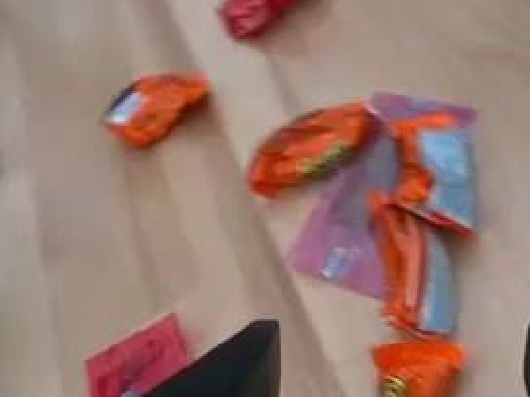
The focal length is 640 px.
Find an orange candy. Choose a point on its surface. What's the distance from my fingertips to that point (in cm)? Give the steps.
Where the fingertips would meet: pixel (407, 340), depth: about 10.9 cm
Orange candy: pixel (154, 102), depth: about 39.8 cm
Ahead = object depth - fingertip depth = 39.8 - 10.9 = 28.9 cm
Right of the fingertips: about -13.0 cm
Down from the fingertips: about -10.1 cm
Distance = sqrt(ahead^2 + right^2 + down^2) = sqrt(28.9^2 + (-13.0)^2 + (-10.1)^2) = 33.3 cm
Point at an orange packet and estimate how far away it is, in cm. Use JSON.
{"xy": [417, 364], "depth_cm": 25.8}
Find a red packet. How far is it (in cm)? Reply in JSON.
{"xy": [129, 370], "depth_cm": 32.7}
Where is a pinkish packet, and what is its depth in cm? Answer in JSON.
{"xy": [332, 253], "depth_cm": 31.4}
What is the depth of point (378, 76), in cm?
36.7
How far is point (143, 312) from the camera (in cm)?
34.4
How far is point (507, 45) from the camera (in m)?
0.344
